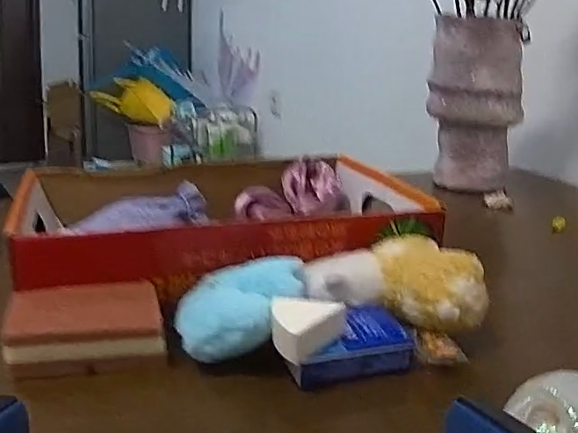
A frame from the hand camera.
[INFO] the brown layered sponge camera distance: 38cm.
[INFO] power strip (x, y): No power strip in this image.
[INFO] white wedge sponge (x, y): <307, 327>
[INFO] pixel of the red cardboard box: <226, 248>
